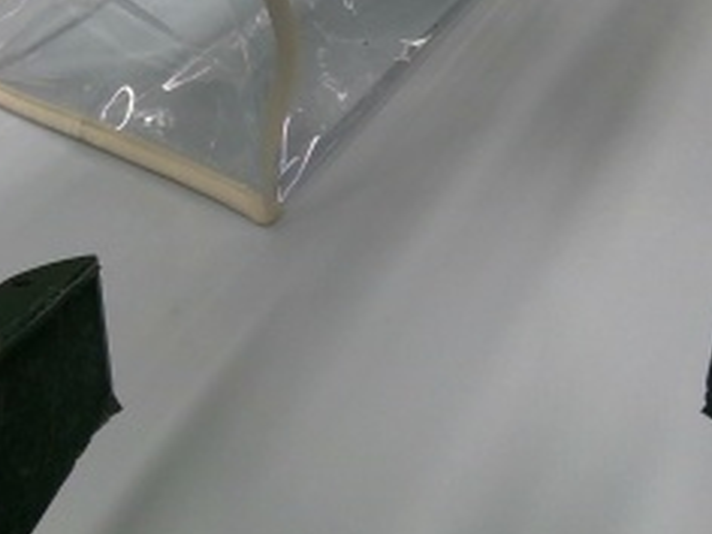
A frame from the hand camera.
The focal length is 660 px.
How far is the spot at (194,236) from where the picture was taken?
The camera is 272 millimeters from the spot at (194,236).
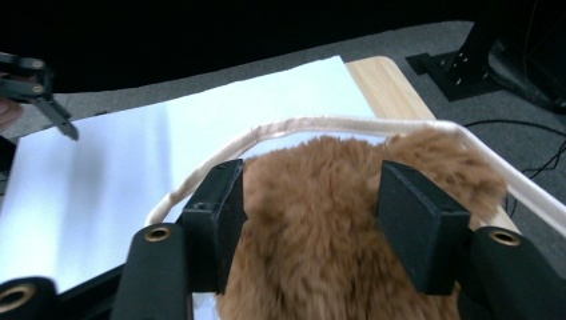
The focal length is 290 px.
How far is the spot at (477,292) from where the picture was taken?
The camera is 63 millimeters from the spot at (477,292).
